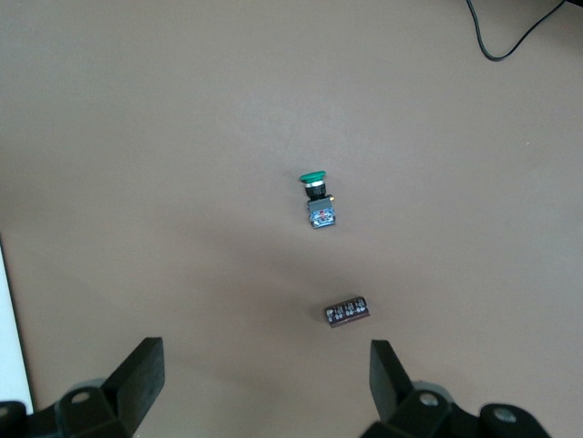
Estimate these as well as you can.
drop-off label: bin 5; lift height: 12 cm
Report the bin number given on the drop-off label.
The drop-off label gives bin 5.
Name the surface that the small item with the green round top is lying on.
a plain beige-grey surface
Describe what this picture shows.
Two black gripper jaws reach in over a plain beige-grey surface holding a small green-topped push-button-like part and a small dark block with white markings, with a black cable at the top right.
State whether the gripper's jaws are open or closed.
open
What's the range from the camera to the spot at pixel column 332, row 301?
Roughly 54.4 cm.
